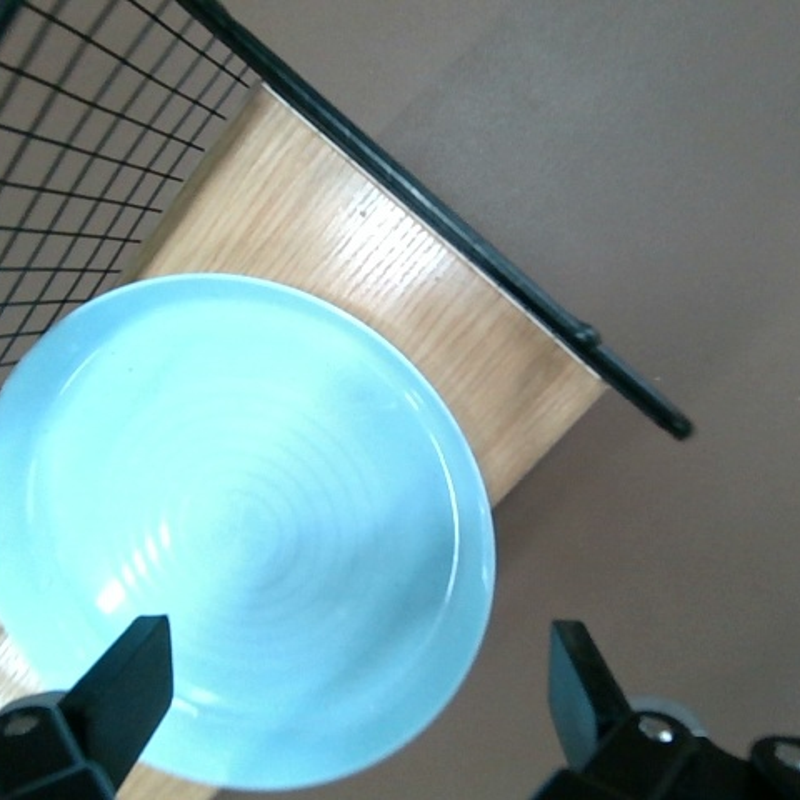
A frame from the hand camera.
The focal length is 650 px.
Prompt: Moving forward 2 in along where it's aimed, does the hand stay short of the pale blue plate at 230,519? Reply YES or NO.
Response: YES

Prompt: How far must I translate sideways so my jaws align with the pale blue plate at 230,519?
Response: Left: 0.053 m

